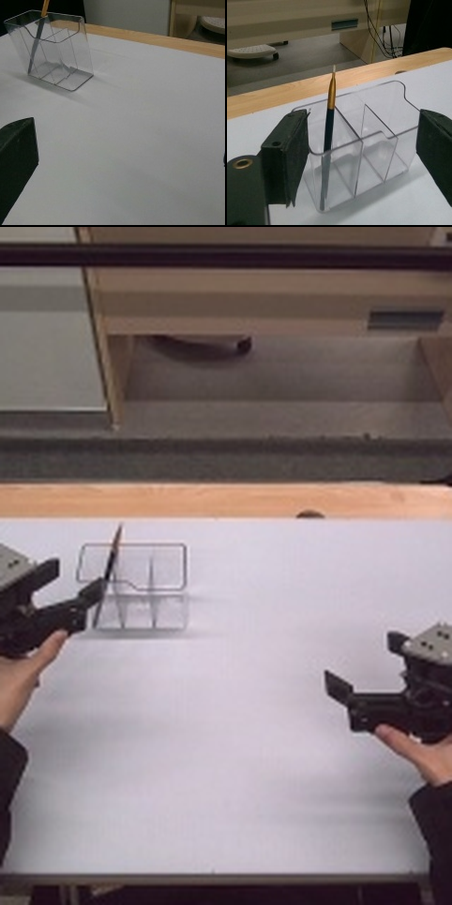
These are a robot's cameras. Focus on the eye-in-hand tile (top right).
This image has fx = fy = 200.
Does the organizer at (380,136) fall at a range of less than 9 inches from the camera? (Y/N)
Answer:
Y
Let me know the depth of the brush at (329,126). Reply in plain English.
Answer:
The depth is 6.8 inches.
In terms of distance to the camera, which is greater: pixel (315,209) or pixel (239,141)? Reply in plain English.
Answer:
Probably pixel (239,141).
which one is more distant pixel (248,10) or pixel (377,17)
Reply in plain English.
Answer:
Farther: pixel (377,17)
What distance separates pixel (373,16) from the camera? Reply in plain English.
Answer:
Around 60.1 inches.
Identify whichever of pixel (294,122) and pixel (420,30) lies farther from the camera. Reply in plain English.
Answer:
The more distant is pixel (420,30).
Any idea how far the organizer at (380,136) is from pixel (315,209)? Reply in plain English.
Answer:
Somewhere around 4.5 inches.
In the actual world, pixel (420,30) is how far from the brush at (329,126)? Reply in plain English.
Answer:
That's roughly 56.7 inches.
